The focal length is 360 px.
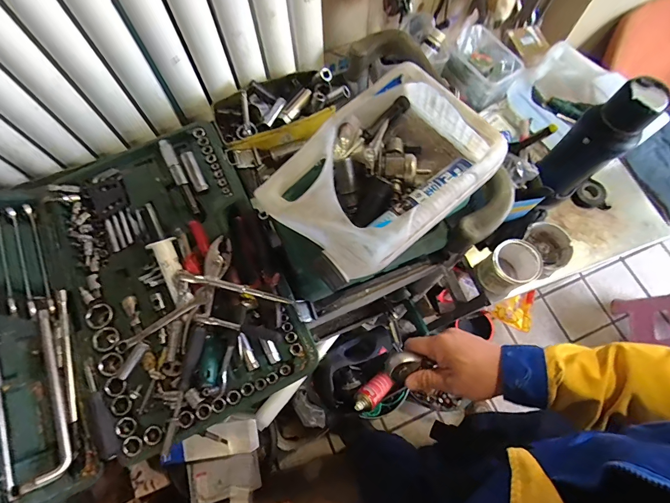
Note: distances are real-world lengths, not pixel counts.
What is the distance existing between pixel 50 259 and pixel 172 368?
310mm

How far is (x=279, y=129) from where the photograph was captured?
2.355 ft

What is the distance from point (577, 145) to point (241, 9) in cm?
63.3

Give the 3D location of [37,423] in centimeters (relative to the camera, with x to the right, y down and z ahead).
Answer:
(-44.1, 25.5, 52.8)

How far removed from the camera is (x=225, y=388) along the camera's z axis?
1.834 feet

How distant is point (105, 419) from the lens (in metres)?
0.541

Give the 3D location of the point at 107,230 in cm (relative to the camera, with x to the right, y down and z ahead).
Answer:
(-42.1, -3.9, 65.8)

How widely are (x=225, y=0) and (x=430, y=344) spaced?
663 millimetres

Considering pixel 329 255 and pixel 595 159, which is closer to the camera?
pixel 329 255

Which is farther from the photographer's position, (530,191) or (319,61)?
(319,61)

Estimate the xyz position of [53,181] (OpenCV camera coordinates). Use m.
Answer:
(-0.548, -0.137, 0.694)

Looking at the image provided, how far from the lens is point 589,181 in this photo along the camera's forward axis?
73.6 centimetres

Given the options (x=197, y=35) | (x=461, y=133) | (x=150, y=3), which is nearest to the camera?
(x=461, y=133)

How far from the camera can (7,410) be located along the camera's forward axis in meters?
0.513

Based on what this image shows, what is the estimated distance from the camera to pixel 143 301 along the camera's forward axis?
0.611 meters

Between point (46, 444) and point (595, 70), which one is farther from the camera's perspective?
point (595, 70)

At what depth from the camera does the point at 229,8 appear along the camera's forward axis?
0.638 meters

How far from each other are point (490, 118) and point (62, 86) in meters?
0.864

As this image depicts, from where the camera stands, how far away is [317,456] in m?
1.311

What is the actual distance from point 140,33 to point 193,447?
3.201ft

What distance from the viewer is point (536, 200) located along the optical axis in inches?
24.58

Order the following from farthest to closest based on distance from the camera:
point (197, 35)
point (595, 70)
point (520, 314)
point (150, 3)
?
point (520, 314)
point (595, 70)
point (197, 35)
point (150, 3)

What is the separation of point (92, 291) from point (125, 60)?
1.365ft
